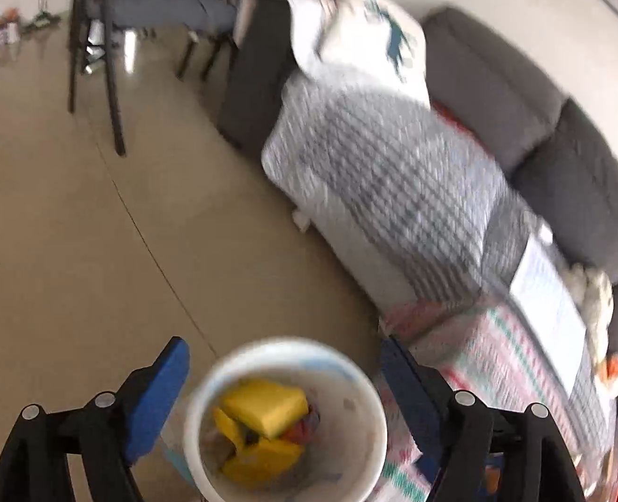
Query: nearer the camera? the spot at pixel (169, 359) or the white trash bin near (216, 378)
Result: The spot at pixel (169, 359)
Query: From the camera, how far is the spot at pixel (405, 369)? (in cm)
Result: Approximately 9.0 cm
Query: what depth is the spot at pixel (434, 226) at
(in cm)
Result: Approximately 49.6 cm
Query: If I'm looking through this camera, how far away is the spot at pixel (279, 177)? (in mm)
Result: Approximately 717 mm
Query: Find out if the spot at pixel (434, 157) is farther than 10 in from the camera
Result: Yes
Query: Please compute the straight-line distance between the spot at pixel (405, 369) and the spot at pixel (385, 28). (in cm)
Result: Approximately 78.8 cm
